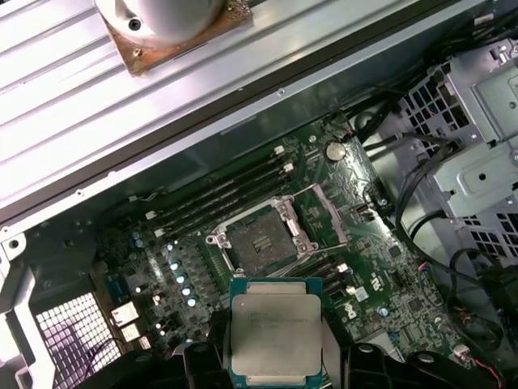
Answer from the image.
Prompt: The chip seen at <261, 243>: how wide, in centimeters?
Response: 5.8 centimetres

Prompt: How far do you reckon the chip seen at <261, 243> is from the motherboard seen at <297, 208>, in centimeters?
Response: 5.2 centimetres

